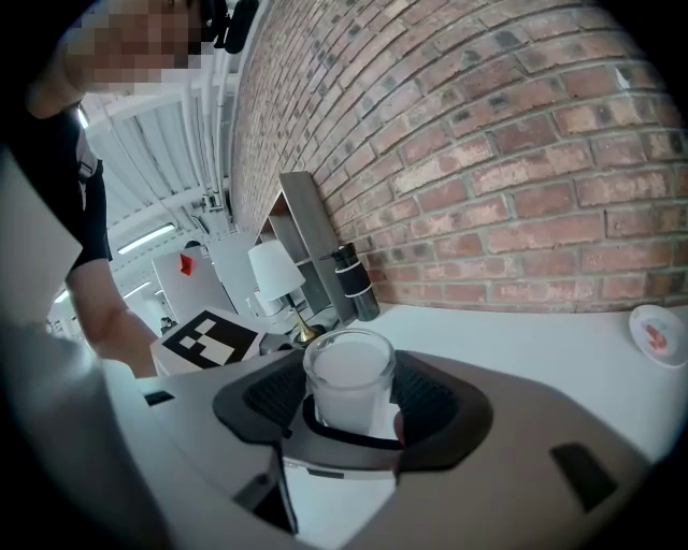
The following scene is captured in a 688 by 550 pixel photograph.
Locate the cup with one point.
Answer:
[347,376]

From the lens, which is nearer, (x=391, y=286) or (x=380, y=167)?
(x=380, y=167)

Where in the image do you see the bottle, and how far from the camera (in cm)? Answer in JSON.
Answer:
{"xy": [352, 283], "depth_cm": 47.8}

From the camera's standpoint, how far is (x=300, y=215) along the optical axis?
0.54 meters

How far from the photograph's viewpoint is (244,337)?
0.10 m

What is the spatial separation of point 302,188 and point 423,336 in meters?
0.62

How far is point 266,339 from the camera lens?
0.11 meters

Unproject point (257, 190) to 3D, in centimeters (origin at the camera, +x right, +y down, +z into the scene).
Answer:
(-74.1, -67.1, 113.0)

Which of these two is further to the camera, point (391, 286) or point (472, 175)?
point (391, 286)

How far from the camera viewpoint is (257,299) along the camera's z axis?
3.453ft

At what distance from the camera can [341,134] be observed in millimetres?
394

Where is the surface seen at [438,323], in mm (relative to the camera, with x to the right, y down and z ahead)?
(226, 129, 367)

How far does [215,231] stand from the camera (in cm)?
313.1

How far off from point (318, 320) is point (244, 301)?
3.506 ft

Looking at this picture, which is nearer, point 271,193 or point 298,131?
point 298,131

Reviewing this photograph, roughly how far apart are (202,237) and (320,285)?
4.17 m

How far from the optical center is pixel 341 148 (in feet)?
1.38

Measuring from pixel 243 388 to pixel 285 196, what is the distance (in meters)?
0.59

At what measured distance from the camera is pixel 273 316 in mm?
1020
